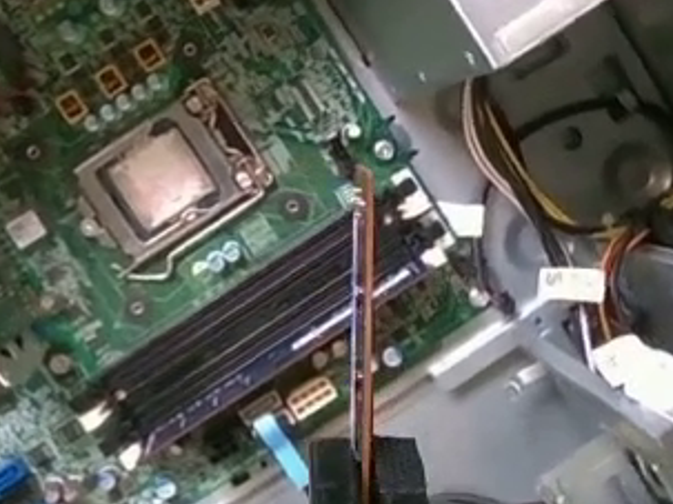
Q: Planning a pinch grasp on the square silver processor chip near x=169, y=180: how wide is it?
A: About 68mm
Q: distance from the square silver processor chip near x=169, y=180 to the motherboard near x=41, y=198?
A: About 53mm
